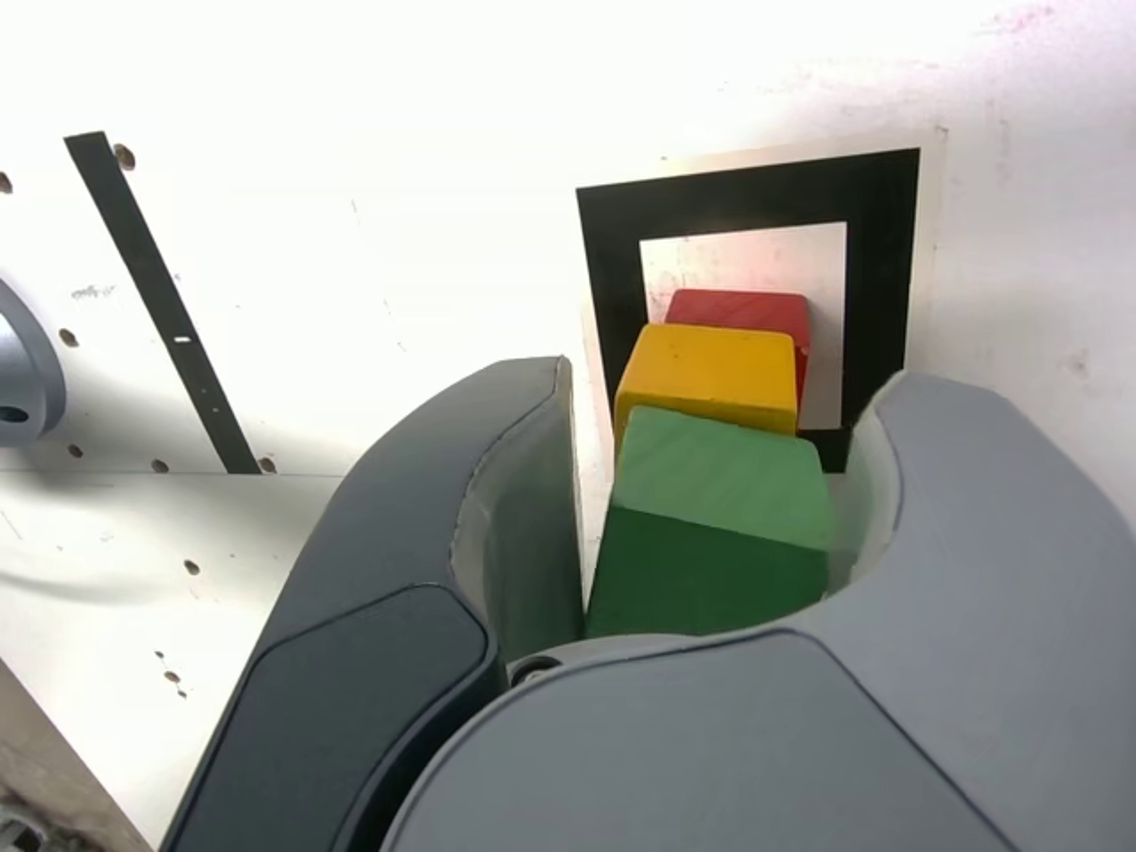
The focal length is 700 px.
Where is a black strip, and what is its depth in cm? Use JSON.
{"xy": [93, 155], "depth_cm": 25.5}
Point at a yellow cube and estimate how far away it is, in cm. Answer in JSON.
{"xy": [716, 373], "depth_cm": 16.3}
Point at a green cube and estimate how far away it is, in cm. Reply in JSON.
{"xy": [707, 471], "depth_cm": 13.3}
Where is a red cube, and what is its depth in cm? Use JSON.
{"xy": [723, 309], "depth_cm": 21.3}
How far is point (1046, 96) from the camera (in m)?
0.175
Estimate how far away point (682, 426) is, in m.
0.148
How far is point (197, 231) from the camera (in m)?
0.261
